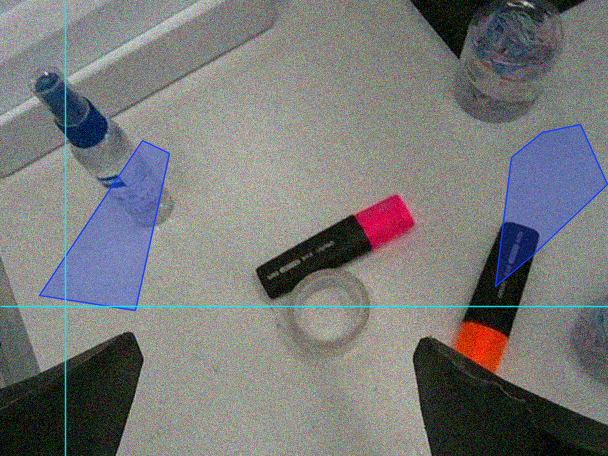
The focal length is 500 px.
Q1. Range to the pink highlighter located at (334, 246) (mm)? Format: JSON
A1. {"estimate_mm": 314}

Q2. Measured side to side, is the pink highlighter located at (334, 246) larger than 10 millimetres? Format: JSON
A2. {"estimate": true}

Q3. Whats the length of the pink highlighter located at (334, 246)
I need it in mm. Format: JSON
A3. {"estimate_mm": 105}

